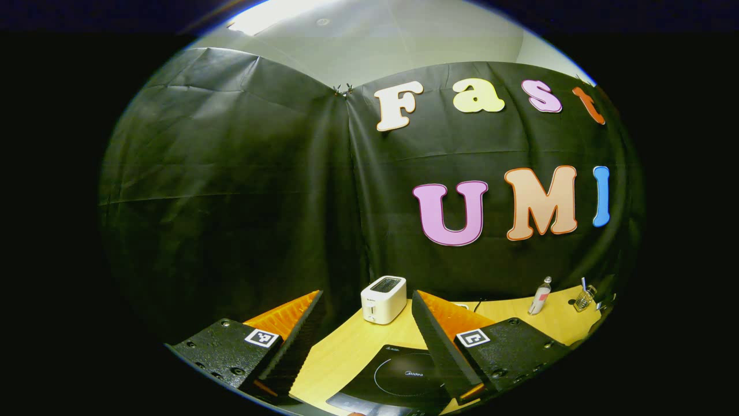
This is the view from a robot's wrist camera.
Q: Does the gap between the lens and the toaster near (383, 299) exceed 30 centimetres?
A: yep
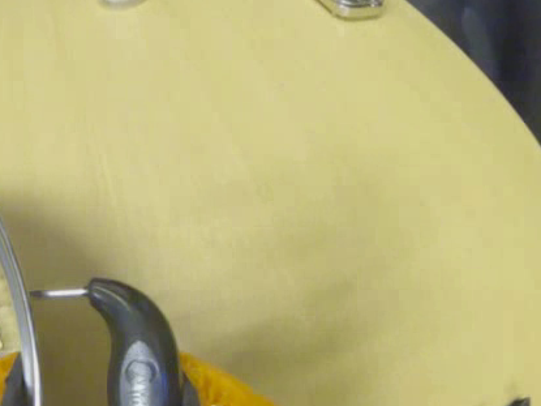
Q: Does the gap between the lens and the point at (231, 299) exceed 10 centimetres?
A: yep
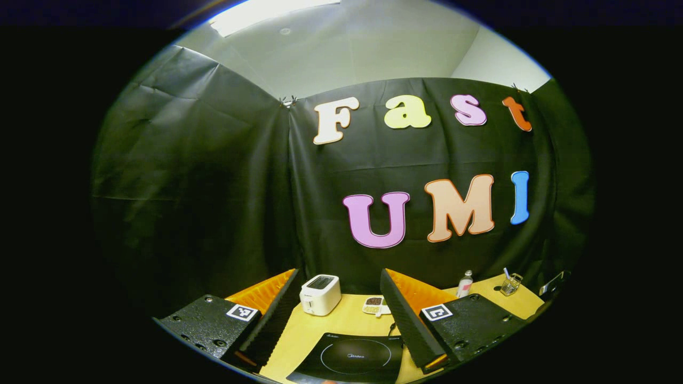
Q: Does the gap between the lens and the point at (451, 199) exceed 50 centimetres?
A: yep
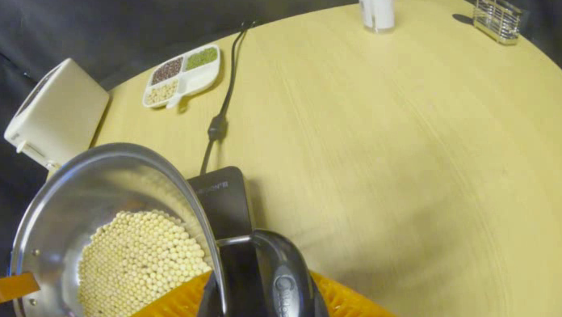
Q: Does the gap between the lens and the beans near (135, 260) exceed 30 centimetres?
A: nope
